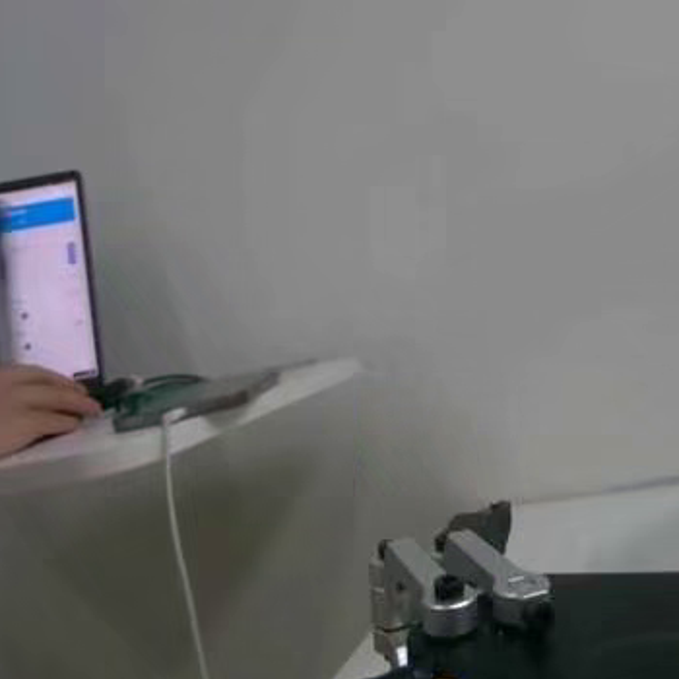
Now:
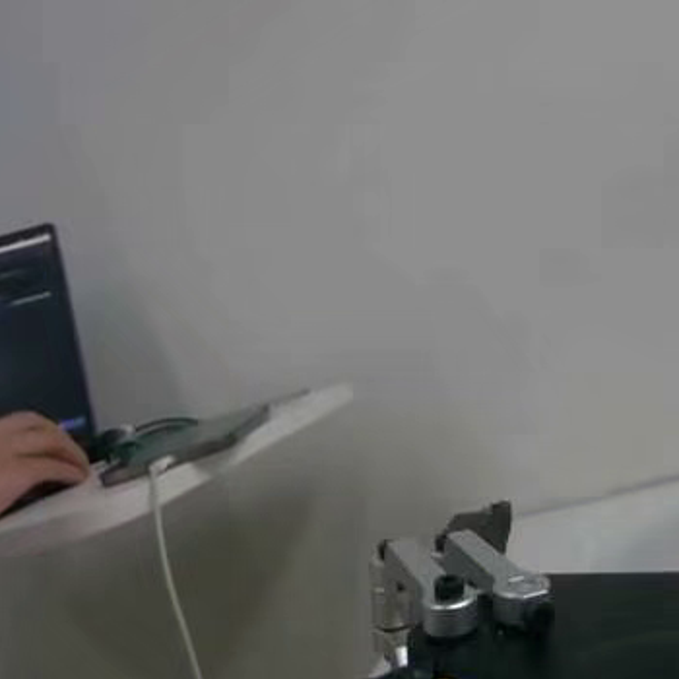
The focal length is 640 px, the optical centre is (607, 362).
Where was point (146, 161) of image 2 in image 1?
[178, 119]
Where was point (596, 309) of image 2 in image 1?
[611, 305]
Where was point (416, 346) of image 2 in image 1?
[428, 326]
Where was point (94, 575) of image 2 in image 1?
[86, 524]
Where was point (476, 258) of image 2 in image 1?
[496, 244]
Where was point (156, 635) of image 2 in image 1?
[142, 590]
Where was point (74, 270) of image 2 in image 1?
[96, 221]
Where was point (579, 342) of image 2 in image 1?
[590, 336]
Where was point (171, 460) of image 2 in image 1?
[183, 412]
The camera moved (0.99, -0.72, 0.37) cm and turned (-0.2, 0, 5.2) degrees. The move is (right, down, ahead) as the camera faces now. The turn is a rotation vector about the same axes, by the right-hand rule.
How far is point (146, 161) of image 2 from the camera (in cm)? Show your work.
In image 1: (178, 119)
Lens distortion: too large to triangulate
Depth ≈ 73.4 cm
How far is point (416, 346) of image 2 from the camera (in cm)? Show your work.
In image 1: (428, 326)
Lens distortion: small
Corrected for the turn = (428, 326) rotated by (0.2, 0, -5.2) degrees = (425, 340)
Parallax in x = 425 - 416 = 9 px, too small to triangulate
Depth ≈ 74.0 cm
